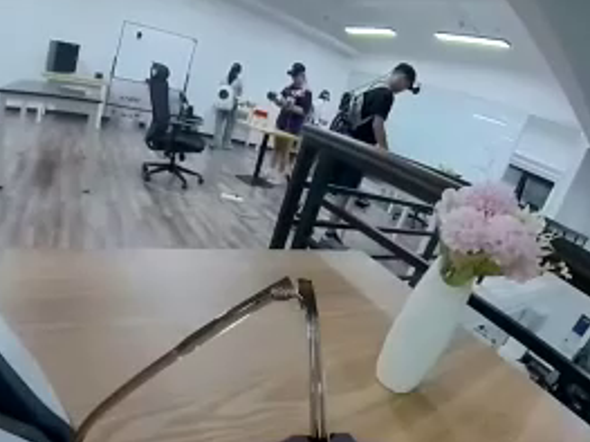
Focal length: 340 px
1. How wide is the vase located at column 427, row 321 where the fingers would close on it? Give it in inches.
2.9 in.
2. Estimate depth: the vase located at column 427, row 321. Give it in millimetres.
404 mm.
